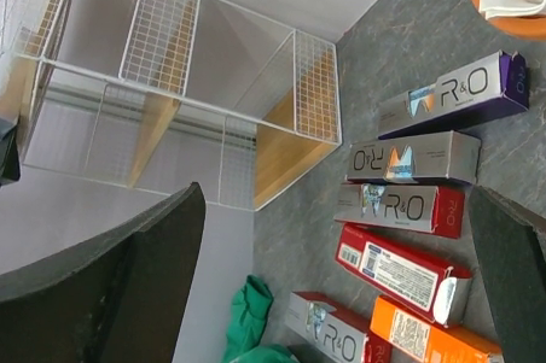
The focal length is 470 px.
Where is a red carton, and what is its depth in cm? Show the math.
Location: (431, 285)
Endpoints: (393, 296), (412, 247)
Size in the image = √((412 − 393)² + (296 − 247)²) = 53 px
Actual size ≈ 5.4 cm
Distance from the camera = focal length × actual size / size in the image = 470 × 5.4 / 53 = 47.9 cm
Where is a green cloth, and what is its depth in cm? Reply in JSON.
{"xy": [251, 303], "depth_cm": 79.8}
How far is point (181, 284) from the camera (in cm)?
12.8
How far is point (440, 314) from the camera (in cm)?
42.9
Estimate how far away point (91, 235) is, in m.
0.82
